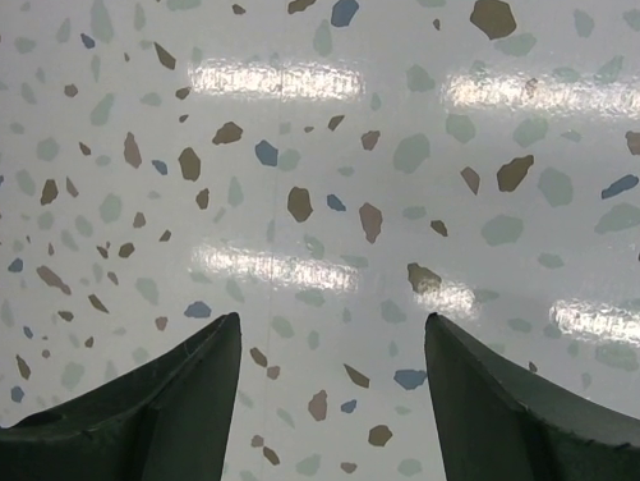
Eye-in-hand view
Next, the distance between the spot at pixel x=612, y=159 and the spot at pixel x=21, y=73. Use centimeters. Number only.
34.3

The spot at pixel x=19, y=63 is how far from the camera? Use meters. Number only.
0.324

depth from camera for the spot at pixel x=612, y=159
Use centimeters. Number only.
22.1

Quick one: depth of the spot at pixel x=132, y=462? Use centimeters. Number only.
7.0

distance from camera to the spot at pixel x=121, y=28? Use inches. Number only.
11.6

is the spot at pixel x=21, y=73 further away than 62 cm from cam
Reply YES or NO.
NO.

